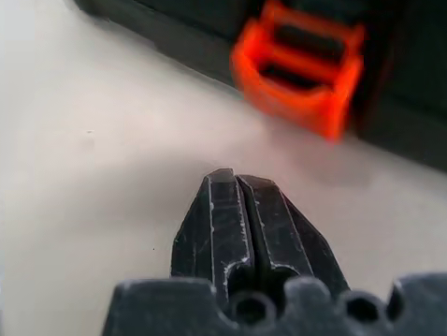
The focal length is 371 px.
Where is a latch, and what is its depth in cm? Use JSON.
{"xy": [299, 67], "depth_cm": 9.4}
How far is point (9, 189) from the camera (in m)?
0.121
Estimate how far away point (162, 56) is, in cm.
14.1
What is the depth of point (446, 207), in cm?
10.0
